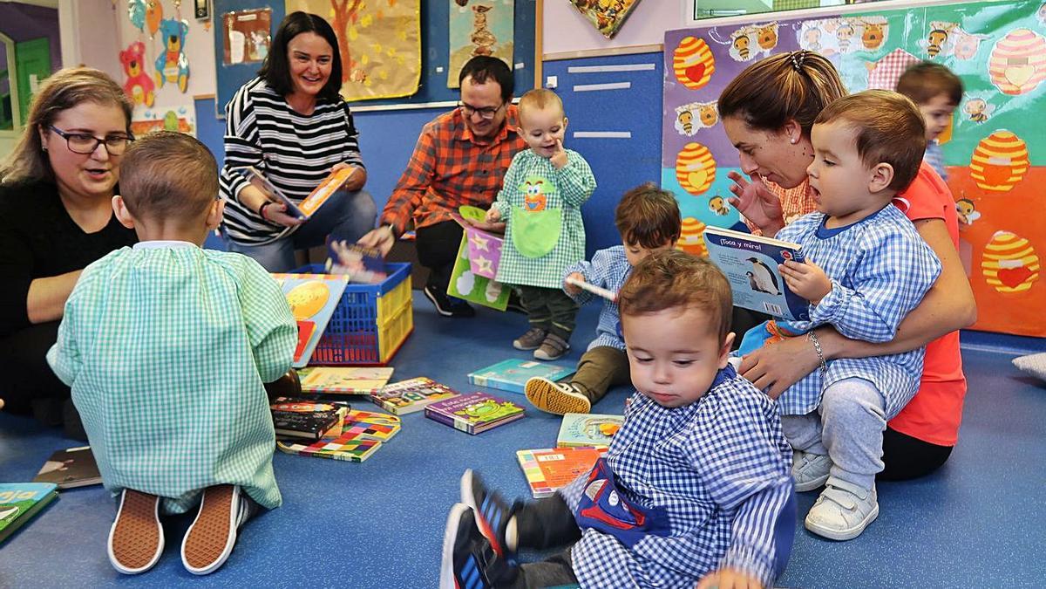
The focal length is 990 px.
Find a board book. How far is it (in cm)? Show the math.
Position in the image: (349, 438)
Endpoints: (281, 451), (399, 425)
Size in the image = √((399 − 281)² + (451 − 425)²) = 121 px
Actual size ≈ 22.4 cm
Depth = focal length × actual size / size in the image = 990 × 22.4 / 121 = 183.3 cm
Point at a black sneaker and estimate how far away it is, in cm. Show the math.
Position in the image: (488, 512)
Endpoints: (465, 470), (512, 558)
Size in the image = √((512 − 465)² + (558 − 470)²) = 100 px
Actual size ≈ 13.3 cm
Depth = focal length × actual size / size in the image = 990 × 13.3 / 100 = 131.7 cm
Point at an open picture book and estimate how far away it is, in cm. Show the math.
Position in the image: (757, 271)
Endpoints: (706, 228), (806, 319)
Size in the image = √((806 − 706)² + (319 − 228)²) = 135 px
Actual size ≈ 21.3 cm
Depth = focal length × actual size / size in the image = 990 × 21.3 / 135 = 156.2 cm
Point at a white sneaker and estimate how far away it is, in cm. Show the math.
Position in the image: (842, 510)
Endpoints: (806, 525), (875, 496)
Size in the image = √((875 − 806)² + (525 − 496)²) = 75 px
Actual size ≈ 11.3 cm
Depth = focal length × actual size / size in the image = 990 × 11.3 / 75 = 149.2 cm
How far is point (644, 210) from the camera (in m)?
2.05
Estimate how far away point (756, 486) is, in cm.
118.0
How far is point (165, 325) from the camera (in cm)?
143.7
